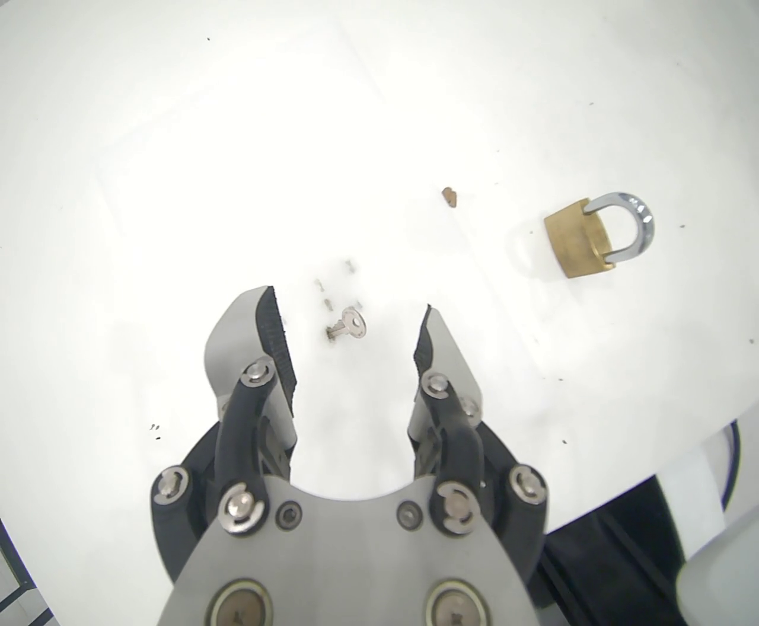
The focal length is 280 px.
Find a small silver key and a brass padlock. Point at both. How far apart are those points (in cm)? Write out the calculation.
Small silver key: at (351, 325), depth ~ 18.0 cm
Brass padlock: at (581, 244), depth ~ 16.6 cm
Gap across the image ~ 14.8 cm
Depth gap = 18.0 - 16.6 = 1.4 cm
Total distance = sqrt(gap across the image**2 + depth gap**2) = sqrt(14.8**2 + 1.4**2) = 14.9 cm
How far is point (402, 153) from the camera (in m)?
0.190
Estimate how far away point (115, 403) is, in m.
0.192
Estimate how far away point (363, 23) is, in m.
0.191
